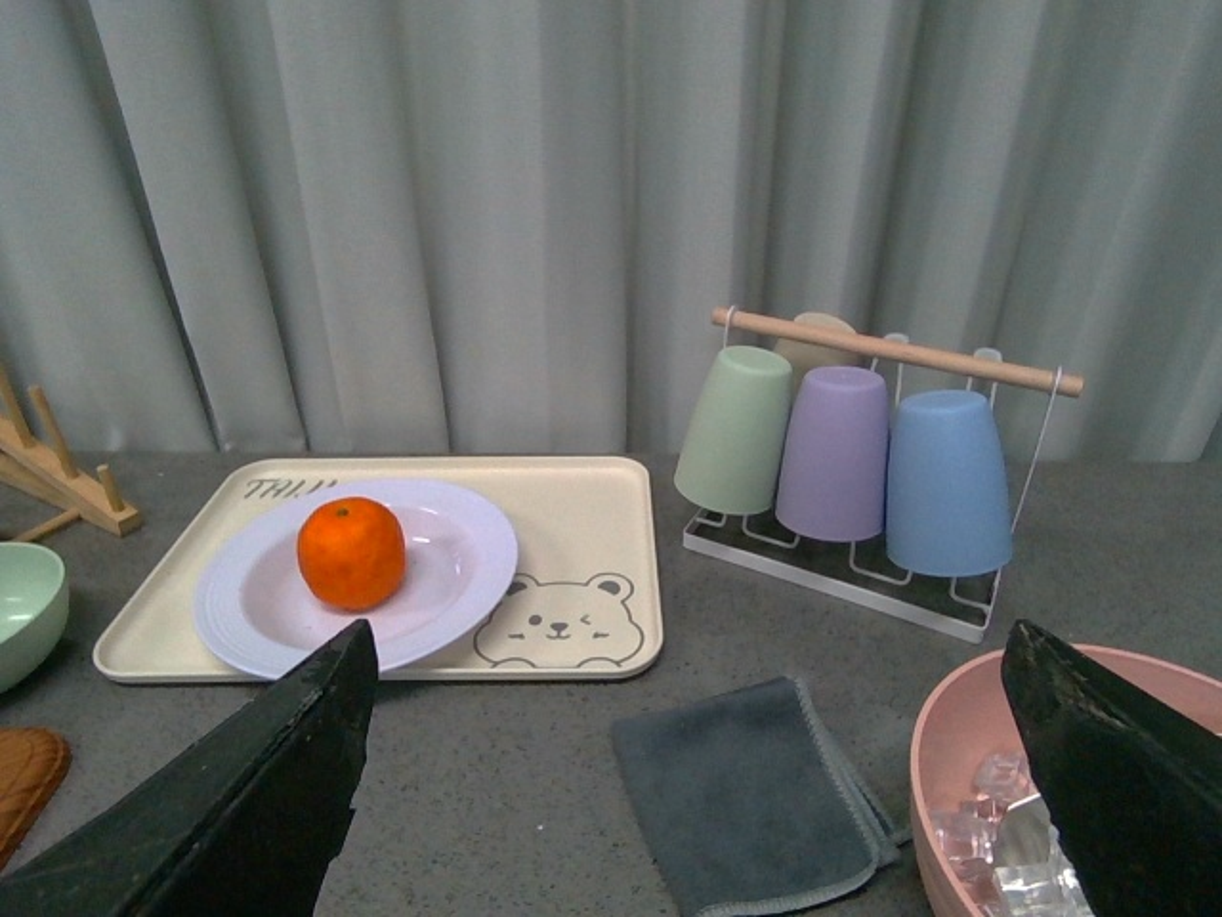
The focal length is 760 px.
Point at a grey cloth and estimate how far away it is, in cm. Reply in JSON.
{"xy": [745, 795], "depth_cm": 41.1}
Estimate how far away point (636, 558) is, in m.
0.61
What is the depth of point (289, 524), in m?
0.60
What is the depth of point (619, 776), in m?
0.43
